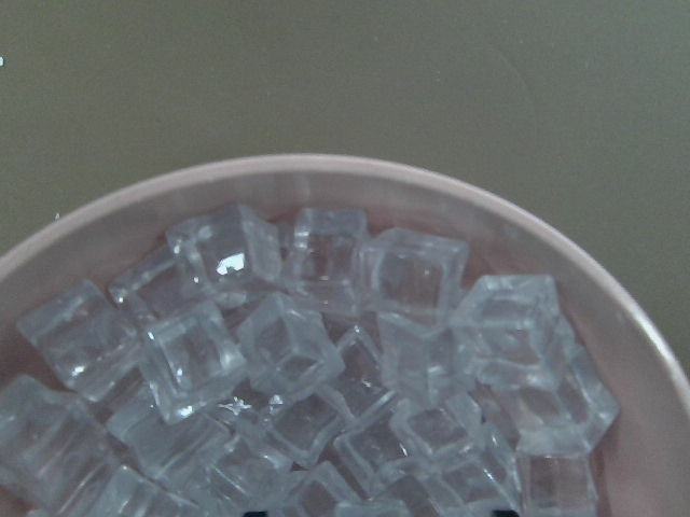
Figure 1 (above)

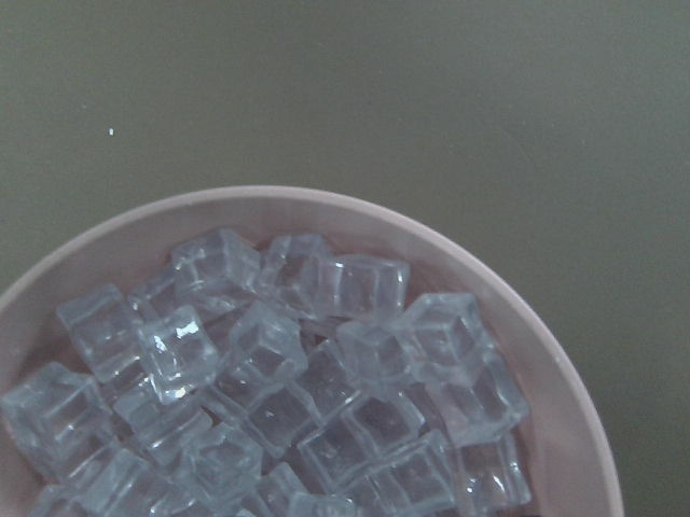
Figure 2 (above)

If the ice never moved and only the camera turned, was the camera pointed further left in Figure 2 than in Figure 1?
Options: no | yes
no
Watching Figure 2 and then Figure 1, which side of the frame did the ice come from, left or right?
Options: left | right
left
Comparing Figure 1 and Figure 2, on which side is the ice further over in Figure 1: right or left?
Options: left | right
right
